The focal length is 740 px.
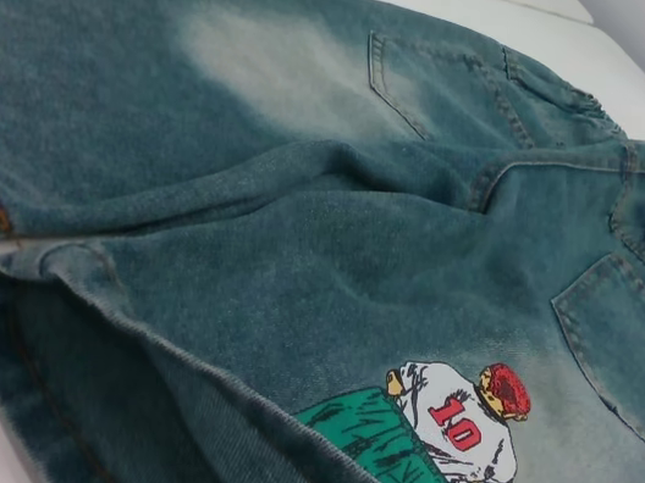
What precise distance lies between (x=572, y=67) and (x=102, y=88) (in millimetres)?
479

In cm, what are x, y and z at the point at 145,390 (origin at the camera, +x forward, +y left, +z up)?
(18.7, 4.4, -3.8)

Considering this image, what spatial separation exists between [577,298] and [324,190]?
0.510 ft

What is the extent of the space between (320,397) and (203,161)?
101 millimetres

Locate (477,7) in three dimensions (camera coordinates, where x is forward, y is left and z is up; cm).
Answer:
(60.1, -12.3, 18.7)

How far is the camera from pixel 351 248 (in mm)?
272

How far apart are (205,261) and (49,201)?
0.160ft

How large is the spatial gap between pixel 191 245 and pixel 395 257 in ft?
0.289

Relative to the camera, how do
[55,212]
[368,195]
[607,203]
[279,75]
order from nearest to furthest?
1. [55,212]
2. [368,195]
3. [279,75]
4. [607,203]

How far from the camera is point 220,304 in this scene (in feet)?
0.745

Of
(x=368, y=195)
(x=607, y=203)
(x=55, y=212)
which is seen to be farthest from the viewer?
(x=607, y=203)

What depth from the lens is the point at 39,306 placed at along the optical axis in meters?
0.194

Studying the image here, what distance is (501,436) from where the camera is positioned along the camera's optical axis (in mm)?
263

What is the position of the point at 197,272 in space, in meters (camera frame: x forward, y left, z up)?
(0.227, 0.038, -0.010)

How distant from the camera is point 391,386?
0.809 ft

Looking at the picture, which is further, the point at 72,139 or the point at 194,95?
the point at 194,95

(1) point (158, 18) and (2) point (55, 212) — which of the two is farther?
(1) point (158, 18)

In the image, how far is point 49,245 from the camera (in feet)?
0.672

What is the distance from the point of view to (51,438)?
17.6 cm

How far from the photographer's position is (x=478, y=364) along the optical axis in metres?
0.282

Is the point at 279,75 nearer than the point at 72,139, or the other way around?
the point at 72,139

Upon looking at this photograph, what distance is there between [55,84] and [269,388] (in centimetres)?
13.1

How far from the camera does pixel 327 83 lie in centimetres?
36.9
